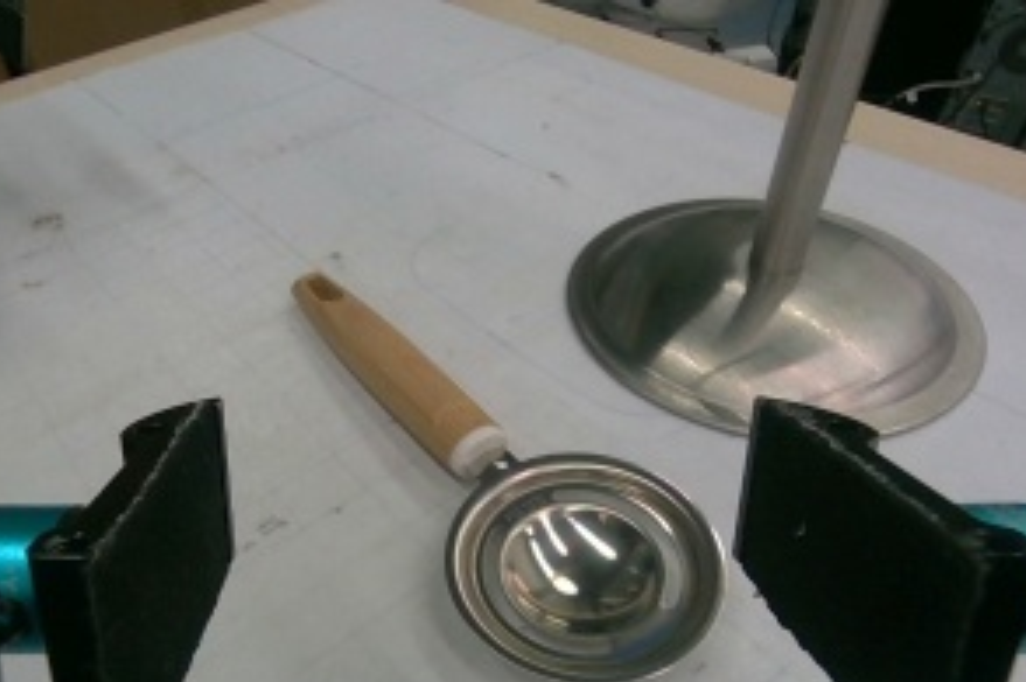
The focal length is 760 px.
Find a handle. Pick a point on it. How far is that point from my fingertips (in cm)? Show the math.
Where the fingertips would meet: at (465, 463), depth ≈ 11.2 cm
Handle: at (460, 435), depth ≈ 22.9 cm
Ahead = object depth - fingertip depth = 22.9 - 11.2 = 11.7 cm
Right of the fingertips ≈ 0.8 cm
Down from the fingertips ≈ -0.2 cm
Distance = sqrt(ahead^2 + right^2 + down^2) = sqrt(11.7^2 + 0.8^2 + (-0.2)^2) = 11.7 cm
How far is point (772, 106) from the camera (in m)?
0.403
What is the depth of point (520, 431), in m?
0.254
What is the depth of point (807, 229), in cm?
26.1
